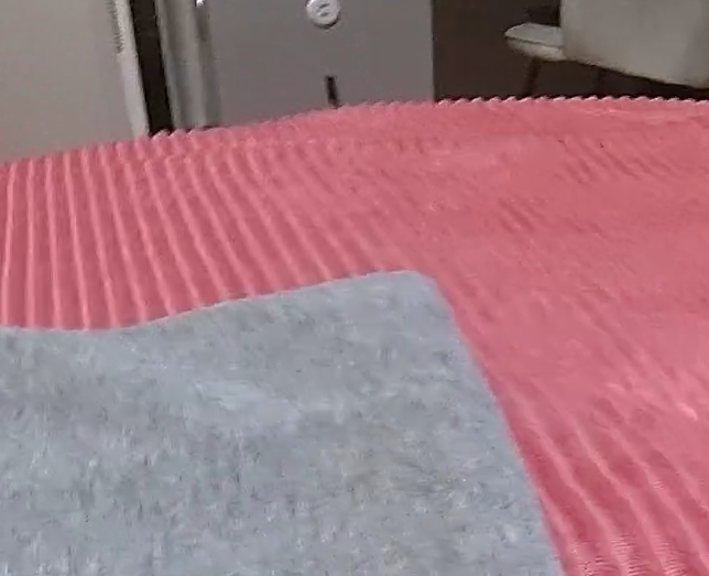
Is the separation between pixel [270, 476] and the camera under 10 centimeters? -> Nope
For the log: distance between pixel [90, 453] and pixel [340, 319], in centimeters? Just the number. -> 10.8
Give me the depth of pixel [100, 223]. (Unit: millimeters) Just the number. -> 489
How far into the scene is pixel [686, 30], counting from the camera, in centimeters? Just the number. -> 143.1
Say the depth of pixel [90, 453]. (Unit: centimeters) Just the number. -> 25.3
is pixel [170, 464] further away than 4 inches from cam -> Yep
